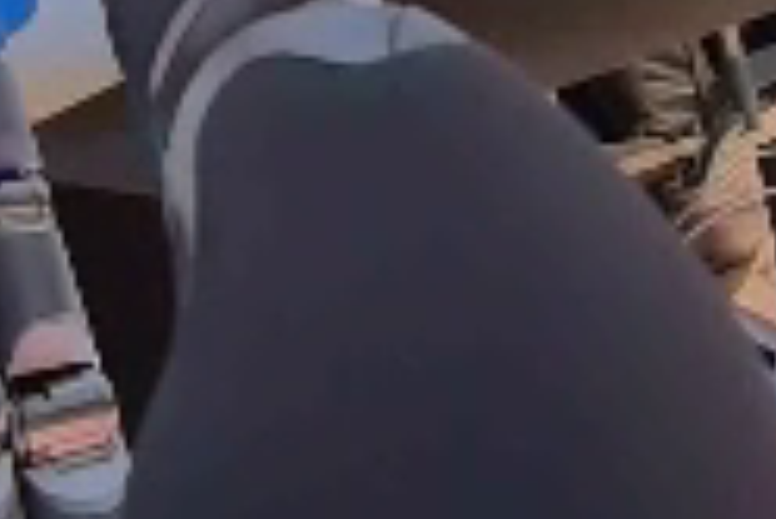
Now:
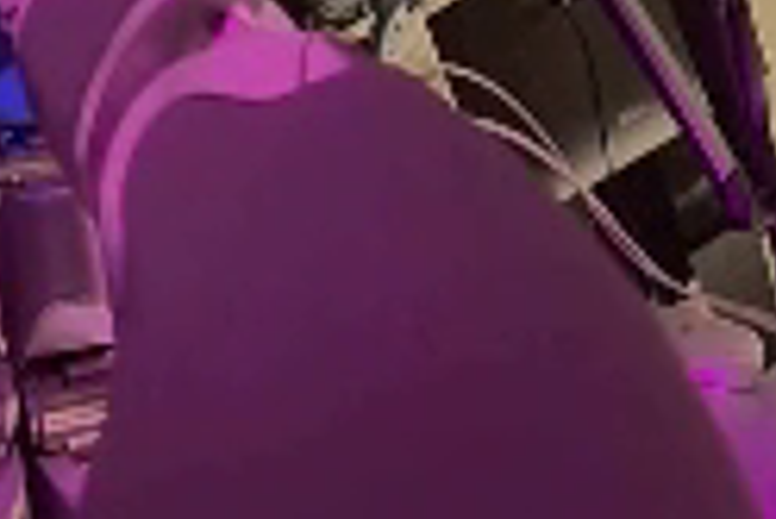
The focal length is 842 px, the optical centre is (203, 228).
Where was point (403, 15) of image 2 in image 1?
[734, 140]
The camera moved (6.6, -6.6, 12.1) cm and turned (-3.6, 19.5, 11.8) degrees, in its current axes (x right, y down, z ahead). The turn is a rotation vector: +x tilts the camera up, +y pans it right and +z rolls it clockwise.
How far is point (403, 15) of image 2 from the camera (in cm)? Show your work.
In image 1: (734, 140)
Lens distortion: too large to triangulate
Depth: about 133.3 cm
